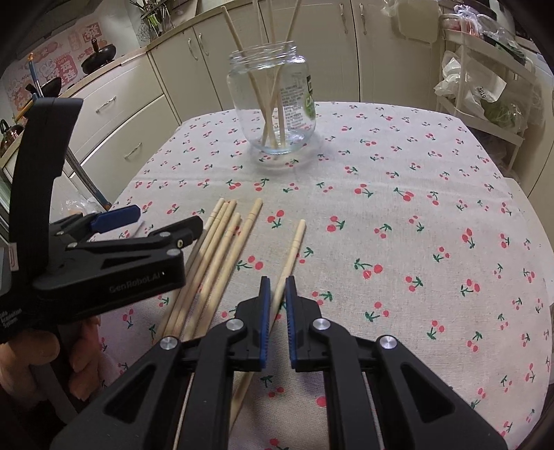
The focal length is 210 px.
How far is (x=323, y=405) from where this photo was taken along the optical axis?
0.08m

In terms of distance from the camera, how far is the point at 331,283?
0.13m

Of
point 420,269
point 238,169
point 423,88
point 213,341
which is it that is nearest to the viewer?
point 213,341

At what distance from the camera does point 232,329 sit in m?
0.07

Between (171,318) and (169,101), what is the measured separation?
4.712 ft

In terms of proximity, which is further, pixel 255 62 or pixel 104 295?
pixel 255 62

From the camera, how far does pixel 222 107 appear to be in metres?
1.03

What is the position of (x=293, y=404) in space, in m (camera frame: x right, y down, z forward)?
(0.008, 0.091, 0.085)

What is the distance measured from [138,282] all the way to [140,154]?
1.27 meters

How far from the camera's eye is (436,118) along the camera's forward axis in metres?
0.22

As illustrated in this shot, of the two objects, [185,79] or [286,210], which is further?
[185,79]

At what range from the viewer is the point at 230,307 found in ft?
0.42

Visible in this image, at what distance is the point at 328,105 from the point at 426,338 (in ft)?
1.06

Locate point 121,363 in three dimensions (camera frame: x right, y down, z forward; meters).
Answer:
(-0.123, 0.103, 0.108)

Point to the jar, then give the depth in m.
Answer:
(274,104), 0.171 m

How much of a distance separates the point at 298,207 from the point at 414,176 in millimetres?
116

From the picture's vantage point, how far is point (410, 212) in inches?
5.65

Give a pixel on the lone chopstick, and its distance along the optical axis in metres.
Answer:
[294,248], 0.146 metres

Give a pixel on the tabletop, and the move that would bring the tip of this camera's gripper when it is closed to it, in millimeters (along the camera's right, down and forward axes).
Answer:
(416, 215), offset (106, -50, 12)

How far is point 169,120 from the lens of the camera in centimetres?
111.4
